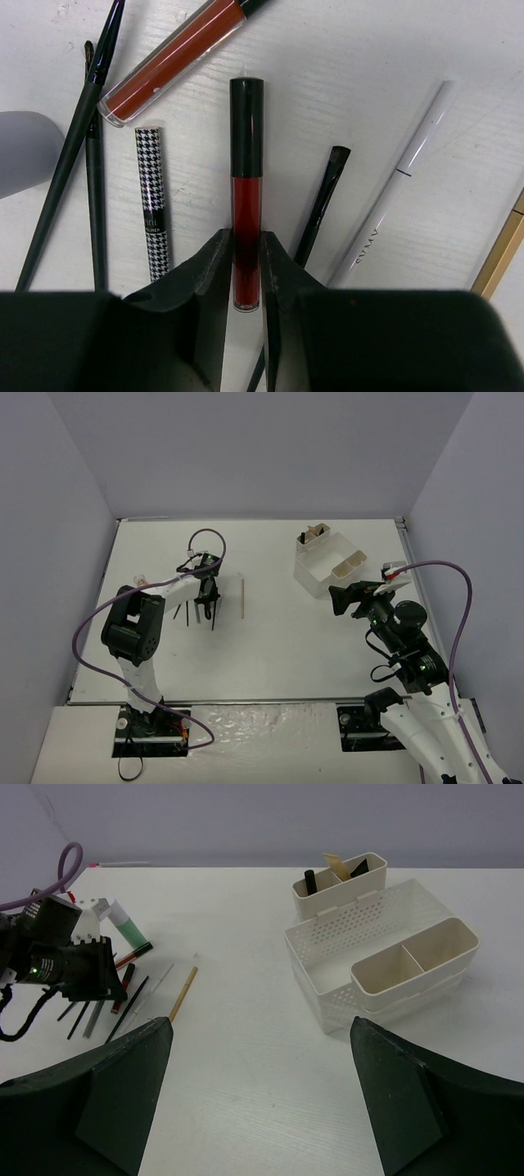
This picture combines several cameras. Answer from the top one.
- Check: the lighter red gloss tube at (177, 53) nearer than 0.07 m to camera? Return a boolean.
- False
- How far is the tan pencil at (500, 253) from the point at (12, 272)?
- 0.236 m
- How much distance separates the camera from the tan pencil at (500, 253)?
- 0.148 m
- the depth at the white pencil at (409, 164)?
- 0.137 m
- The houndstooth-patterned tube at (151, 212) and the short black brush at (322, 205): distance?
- 0.076 m
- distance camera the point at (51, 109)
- 0.132 m
